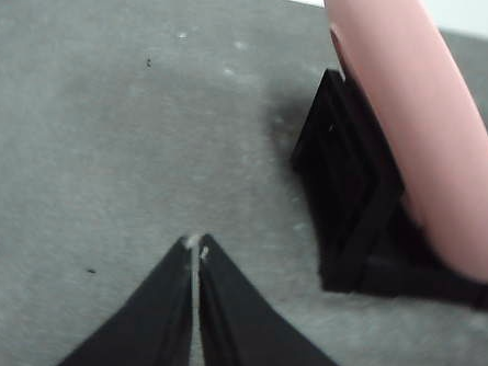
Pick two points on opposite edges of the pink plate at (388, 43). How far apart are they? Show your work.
Actual span ≈ 3.9 cm
Opposite edges: (383, 130), (468, 93)
Apparent span = sqrt((468 - 383)^2 + (130 - 93)^2) = 93 px
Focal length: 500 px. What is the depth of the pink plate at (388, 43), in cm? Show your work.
Depth = focal length * actual span / apparent span = 500 * 3.9 / 93 = 21.0 cm
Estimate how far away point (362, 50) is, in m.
0.218
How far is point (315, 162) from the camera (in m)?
0.337
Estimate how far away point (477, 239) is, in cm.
20.5
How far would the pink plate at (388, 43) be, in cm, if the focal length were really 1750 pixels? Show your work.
Depth = focal length * actual span / apparent span = 1750 * 3.9 / 93 = 73.4 cm
